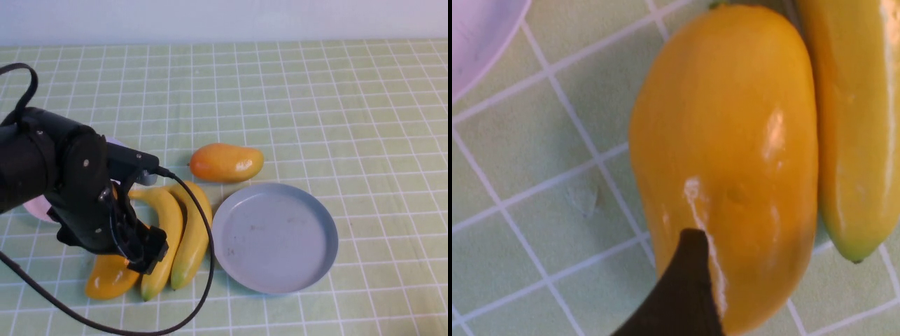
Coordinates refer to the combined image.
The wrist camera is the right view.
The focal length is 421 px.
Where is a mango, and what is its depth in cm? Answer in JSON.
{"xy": [732, 153], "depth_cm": 12.3}
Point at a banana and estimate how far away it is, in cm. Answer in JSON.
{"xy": [855, 125], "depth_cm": 14.1}
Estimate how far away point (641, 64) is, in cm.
17.2
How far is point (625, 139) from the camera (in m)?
0.180
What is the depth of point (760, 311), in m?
0.142
